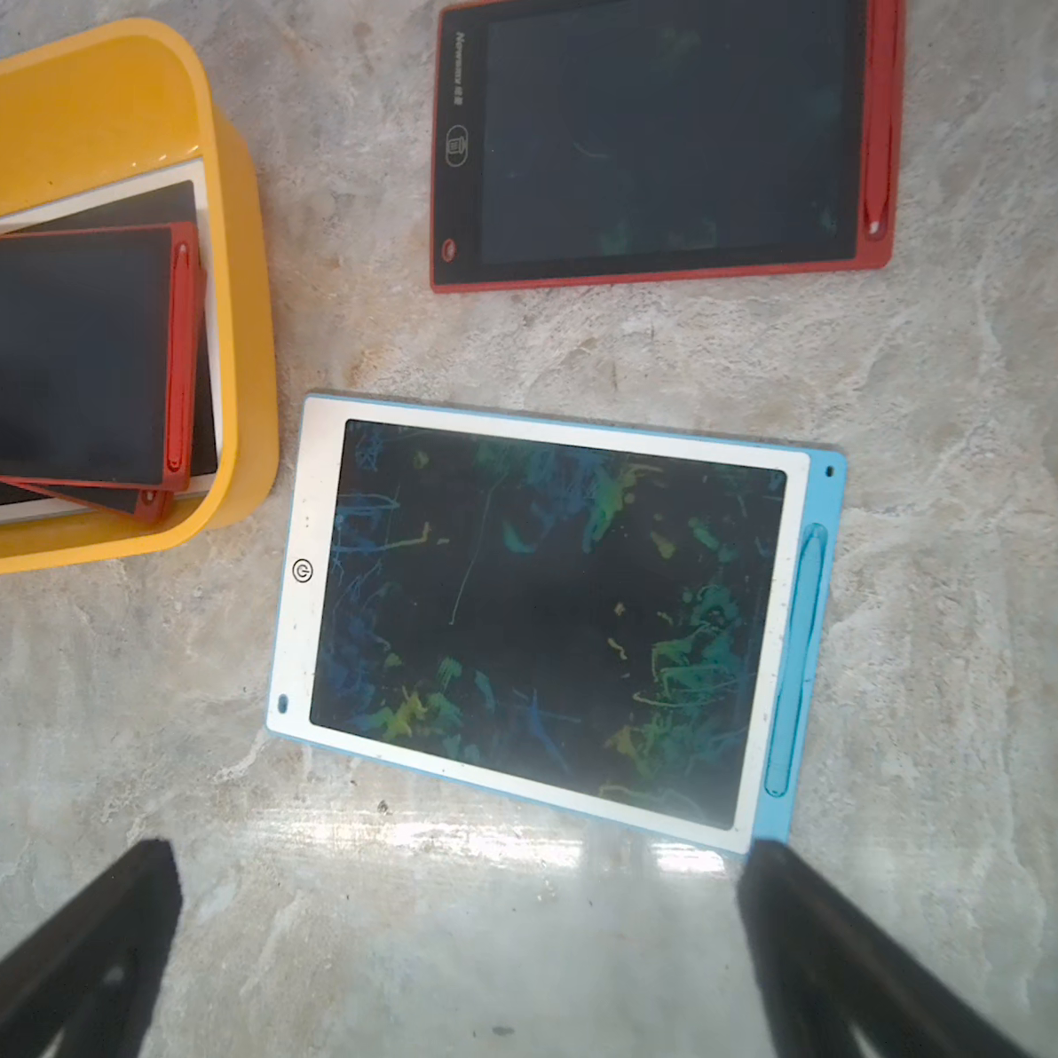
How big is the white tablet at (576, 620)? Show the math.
Actual size ≈ 27.1 cm
Edge pixels: (284, 575), (783, 653)
Size in pixels = √((783 - 284)² + (653 - 575)²) = 505 px
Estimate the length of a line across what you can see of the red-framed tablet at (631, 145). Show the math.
Actual size ≈ 22.5 cm
Edge pixels: (433, 145), (898, 145)
Size in pixels = 898 - 433 = 465 px
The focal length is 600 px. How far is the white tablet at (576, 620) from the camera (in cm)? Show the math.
Depth = focal length · actual size / size in pixels = 600 · 27.1 / 505 = 32.2 cm
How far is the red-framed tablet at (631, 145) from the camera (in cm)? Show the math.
Depth = focal length · actual size / size in pixels = 600 · 22.5 / 465 = 29.0 cm
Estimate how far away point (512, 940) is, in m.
0.328
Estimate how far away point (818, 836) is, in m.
0.288
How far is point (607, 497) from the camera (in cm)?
30.6
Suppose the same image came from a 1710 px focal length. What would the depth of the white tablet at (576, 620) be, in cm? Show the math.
Depth = focal length · actual size / size in pixels = 1710 · 27.1 / 505 = 91.8 cm
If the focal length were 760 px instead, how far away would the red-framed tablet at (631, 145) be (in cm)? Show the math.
Depth = focal length · actual size / size in pixels = 760 · 22.5 / 465 = 36.8 cm
